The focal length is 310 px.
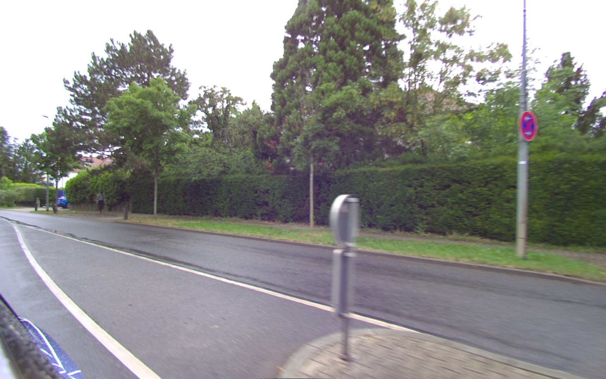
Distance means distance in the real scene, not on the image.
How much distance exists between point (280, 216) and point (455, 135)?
24.9ft

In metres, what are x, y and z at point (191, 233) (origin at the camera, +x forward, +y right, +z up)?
(12.02, -4.07, -1.68)

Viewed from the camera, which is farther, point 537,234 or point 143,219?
point 143,219

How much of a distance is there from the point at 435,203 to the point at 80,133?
70.0ft

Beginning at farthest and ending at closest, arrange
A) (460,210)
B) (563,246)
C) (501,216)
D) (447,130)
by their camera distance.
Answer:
(447,130)
(460,210)
(501,216)
(563,246)

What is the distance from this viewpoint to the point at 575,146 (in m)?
7.96

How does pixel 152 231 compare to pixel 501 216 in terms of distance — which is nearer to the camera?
pixel 501 216

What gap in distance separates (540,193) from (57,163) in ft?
109

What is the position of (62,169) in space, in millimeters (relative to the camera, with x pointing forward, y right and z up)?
(27133, -20296, 1599)

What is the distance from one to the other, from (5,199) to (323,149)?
47473 millimetres

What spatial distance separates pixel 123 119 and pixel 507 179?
15562mm

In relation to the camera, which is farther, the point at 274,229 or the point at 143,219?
the point at 143,219

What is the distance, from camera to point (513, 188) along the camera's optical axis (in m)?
8.96

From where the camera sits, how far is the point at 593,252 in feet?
23.8

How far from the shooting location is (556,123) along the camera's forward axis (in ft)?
30.1

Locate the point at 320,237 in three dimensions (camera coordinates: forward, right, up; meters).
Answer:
(9.48, 0.66, -1.42)

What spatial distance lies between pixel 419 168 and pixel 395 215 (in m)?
1.73

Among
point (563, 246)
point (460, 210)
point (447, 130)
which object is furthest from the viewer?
point (447, 130)

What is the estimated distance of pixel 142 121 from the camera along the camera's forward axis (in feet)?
46.9

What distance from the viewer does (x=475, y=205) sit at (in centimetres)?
926

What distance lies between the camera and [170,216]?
19921mm

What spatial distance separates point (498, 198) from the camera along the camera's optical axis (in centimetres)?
883

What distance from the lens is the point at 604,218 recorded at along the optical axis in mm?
7416
